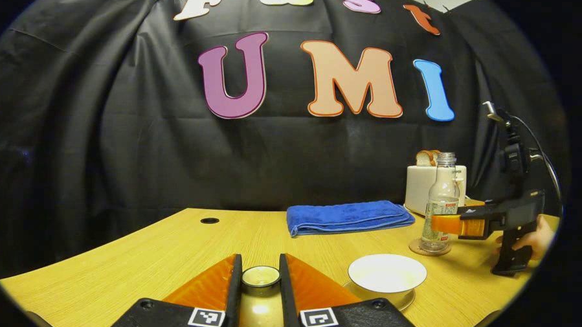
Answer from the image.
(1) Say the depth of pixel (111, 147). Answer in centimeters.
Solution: 42.8 centimeters.
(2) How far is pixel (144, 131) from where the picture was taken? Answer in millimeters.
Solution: 529 millimeters.
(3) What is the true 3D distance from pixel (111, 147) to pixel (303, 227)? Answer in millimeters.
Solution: 587 millimeters.
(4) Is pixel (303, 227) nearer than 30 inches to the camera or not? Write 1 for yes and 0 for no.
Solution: 1
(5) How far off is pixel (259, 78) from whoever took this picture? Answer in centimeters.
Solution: 54.3 centimeters.
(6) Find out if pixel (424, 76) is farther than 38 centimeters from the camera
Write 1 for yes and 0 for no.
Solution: 1
